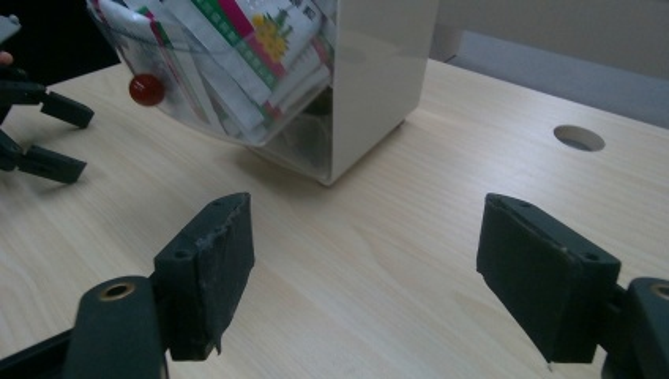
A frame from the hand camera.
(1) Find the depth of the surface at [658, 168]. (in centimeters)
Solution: 32.7 cm or so.
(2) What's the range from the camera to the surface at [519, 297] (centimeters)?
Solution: Depth: 8.3 cm.
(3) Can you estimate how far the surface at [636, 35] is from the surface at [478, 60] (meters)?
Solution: Approximately 0.883 m.
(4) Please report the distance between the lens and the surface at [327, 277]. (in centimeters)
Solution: It's roughly 23.5 cm from the lens.
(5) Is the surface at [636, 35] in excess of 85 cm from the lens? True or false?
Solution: True
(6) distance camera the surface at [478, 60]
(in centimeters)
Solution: I'd say 198.5 cm.
